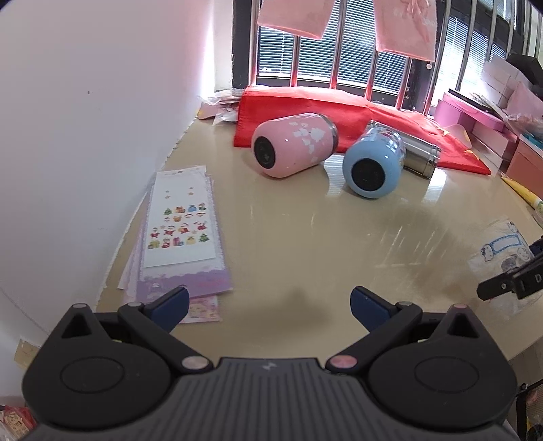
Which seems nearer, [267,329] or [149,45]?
[267,329]

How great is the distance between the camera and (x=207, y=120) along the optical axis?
53.8 cm

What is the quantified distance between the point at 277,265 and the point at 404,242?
0.518 feet

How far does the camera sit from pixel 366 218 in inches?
11.91

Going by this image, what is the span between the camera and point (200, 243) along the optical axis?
25.2cm

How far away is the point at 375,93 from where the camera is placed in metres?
0.763

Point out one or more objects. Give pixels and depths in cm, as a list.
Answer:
- sticker sheets (179, 223): 27.2 cm

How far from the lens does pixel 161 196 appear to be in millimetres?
308

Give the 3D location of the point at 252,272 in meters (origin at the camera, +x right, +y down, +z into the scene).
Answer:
(-0.017, 0.042, 0.236)

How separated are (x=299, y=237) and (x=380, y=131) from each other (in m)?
0.200

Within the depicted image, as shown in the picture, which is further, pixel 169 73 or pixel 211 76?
pixel 211 76

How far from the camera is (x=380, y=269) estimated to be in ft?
0.801

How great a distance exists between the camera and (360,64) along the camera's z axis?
688 mm

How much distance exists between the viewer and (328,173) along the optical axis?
14.84 inches

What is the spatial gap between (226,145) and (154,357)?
42.2 cm

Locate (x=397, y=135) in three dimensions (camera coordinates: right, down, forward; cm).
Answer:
(19.3, -14.0, 33.3)

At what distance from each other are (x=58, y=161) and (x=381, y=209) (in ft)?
1.180

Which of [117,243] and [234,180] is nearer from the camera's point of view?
[117,243]
